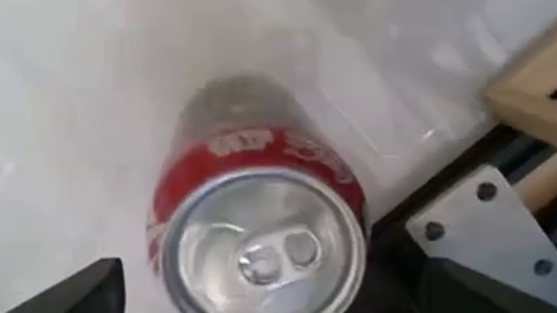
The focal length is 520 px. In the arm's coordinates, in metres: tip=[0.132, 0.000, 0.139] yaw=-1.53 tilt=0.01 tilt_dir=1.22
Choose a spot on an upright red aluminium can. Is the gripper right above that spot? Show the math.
Upright red aluminium can: at (263, 251)
Spot straight below the gripper: (270, 214)
Gap right in the image ≈ -0.001 m
Gap up in the image ≈ -0.010 m
Image right, in the arm's axes = (cos(yaw), sin(yaw)) = (cos(-1.53), sin(-1.53)) = (0.041, -0.999)
Image up, in the arm's axes = (-sin(yaw), cos(yaw)) = (0.999, 0.041)
Move = gap right * image right + gap up * image up = -0.001 * (0.041, -0.999) + (-0.010) * (0.999, 0.041) = (-0.010, 0.001) m
New position = tip + move = (0.132, 0.000) + (-0.010, 0.001) = (0.122, 0.001) m
Distance to move = sqrt((-0.010)^2 + 0.001^2) = 0.010 m
Lined up (within 0.02 m)? 0.010 < 0.02, so yes
